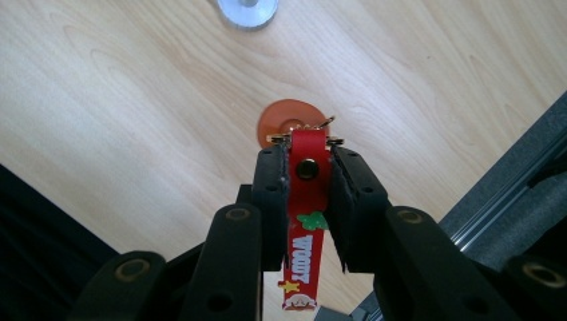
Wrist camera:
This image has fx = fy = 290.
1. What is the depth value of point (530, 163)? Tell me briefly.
Looks like 44.6 inches.
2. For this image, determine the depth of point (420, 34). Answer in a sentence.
I'd say 12.5 inches.
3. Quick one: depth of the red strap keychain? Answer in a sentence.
The depth is 3.9 inches.
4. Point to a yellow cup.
I can't find the yellow cup in this picture.
